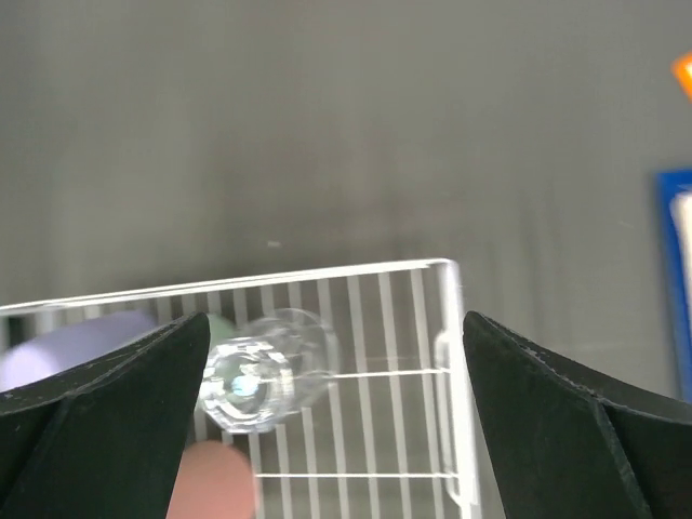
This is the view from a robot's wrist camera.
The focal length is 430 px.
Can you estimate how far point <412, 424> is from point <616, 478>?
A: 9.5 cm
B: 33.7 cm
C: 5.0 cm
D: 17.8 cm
B: 33.7 cm
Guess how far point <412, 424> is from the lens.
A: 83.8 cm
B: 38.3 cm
B: 38.3 cm
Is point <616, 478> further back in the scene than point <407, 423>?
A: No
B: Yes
A: No
